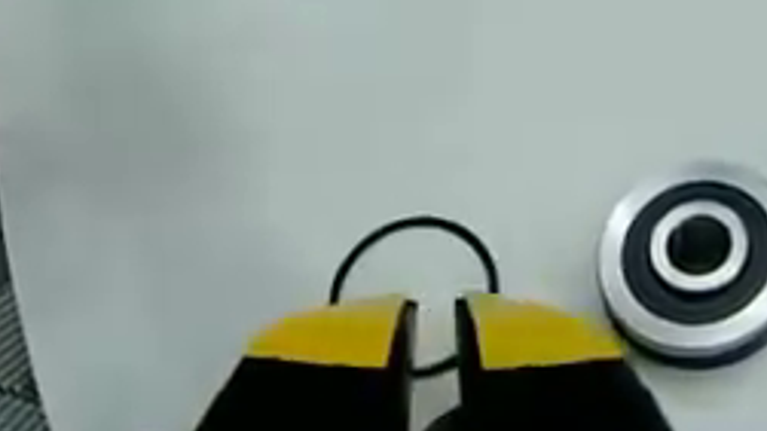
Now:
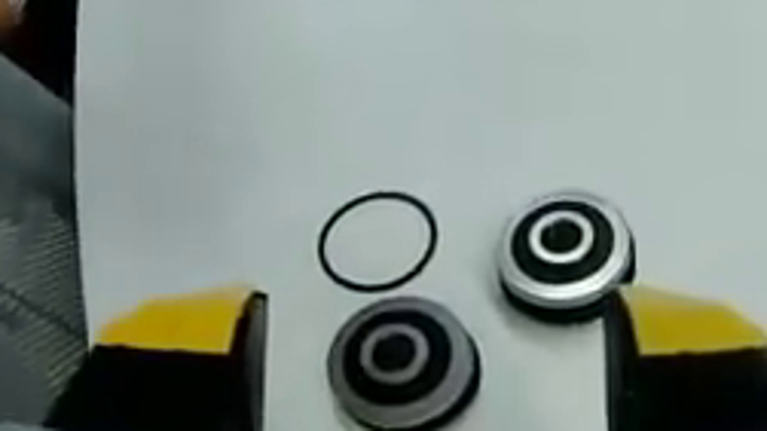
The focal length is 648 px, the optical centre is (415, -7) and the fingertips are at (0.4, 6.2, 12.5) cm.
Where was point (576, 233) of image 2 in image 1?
[720, 236]
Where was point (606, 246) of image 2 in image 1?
out of view
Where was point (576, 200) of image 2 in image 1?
[700, 179]
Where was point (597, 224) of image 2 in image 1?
[746, 214]
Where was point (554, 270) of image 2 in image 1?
[696, 300]
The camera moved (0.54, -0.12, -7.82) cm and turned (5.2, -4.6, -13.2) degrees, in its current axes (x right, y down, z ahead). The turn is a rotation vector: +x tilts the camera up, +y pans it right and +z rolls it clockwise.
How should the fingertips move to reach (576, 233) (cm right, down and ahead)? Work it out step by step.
Match in image 1: (720, 236)
Lens distortion: large, but it mostly cancels out here
Corrected for the turn = (720, 236) rotated by (-5.2, 4.6, 13.2) degrees = (724, 393)
Parallax in y = 393 - 233 = 160 px
Pixels from centre = 393 - (-7) = 400 px
Depth = (focal length * move down - pixels from centre * move ahead) / parallax = (648 * (-0.12) - 400 * (-7.82)) / 160 = (-77.76 - (-3128)) / 160 = 3050.24 / 160 = 19.1 cm
Right of the camera: about 5.1 cm
Down from the camera: about 7.6 cm
Offset = (right, down, depth) - fingertips = (5.1, 7.6, 19.1) - (0.4, 6.2, 12.5) = (4.7, 1.4, 6.6) cm
Between the fingers? no
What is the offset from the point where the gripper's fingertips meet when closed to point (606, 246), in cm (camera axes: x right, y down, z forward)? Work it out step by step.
Match in image 1: out of view, so can't triangulate
Estimated depth: about 17.5 cm
Right of the camera: about 5.6 cm
Down from the camera: about 7.4 cm
Offset = (right, down, depth) - fingertips = (5.6, 7.4, 17.5) - (0.4, 6.2, 12.5) = (5.2, 1.2, 5.0) cm
Between the fingers? no
